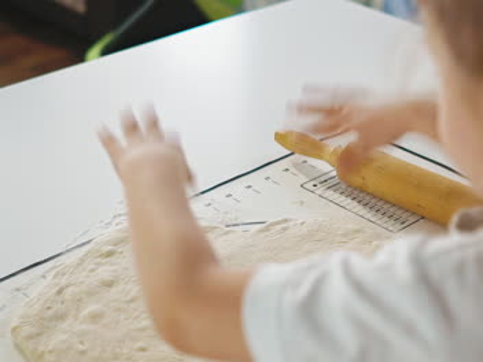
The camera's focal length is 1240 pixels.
Operator: In the real world, how wide is the wooden rolling pin? No need to be exact. Reply in plain English.
Robot: Around 5 centimeters, I'd say.
